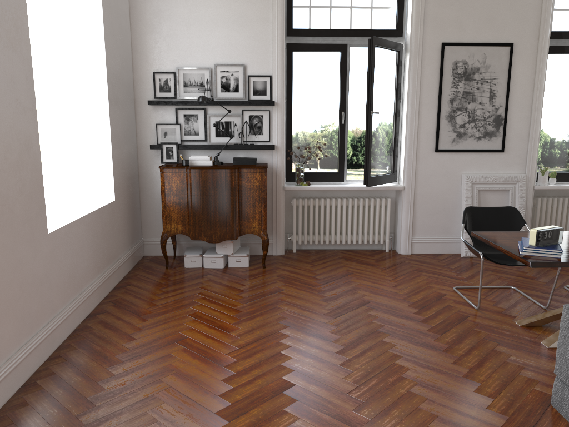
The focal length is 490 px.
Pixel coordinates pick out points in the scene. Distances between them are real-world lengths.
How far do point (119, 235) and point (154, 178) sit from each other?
1.10 m

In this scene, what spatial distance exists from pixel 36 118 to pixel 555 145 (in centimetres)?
622

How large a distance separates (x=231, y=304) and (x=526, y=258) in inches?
101

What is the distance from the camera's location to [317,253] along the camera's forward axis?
652 cm

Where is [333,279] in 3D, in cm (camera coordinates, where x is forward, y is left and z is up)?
(544, -54, -61)

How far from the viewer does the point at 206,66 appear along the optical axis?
19.6 ft

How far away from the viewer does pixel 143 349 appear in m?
3.73

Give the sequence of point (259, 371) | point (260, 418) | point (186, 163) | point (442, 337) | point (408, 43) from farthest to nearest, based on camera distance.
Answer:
1. point (408, 43)
2. point (186, 163)
3. point (442, 337)
4. point (259, 371)
5. point (260, 418)

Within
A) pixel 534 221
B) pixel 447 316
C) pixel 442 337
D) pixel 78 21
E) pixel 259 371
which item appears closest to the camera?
pixel 259 371

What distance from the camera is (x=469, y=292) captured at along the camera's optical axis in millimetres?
5019

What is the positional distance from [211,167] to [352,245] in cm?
240

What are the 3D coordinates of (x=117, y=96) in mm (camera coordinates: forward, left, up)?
(5339, 1810, 1384)

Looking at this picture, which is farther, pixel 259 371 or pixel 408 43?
pixel 408 43

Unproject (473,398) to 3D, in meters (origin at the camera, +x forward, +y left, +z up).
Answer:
(3.07, -1.18, -1.09)

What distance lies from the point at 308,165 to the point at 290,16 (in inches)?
73.4

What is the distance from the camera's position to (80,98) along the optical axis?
502cm

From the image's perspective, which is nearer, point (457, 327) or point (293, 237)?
point (457, 327)

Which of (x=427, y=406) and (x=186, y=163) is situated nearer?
(x=427, y=406)

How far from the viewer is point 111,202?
513 centimetres

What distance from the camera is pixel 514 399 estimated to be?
3064mm

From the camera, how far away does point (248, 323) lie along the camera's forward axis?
423 centimetres

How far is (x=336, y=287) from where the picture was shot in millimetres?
5180

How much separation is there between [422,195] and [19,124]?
473 centimetres
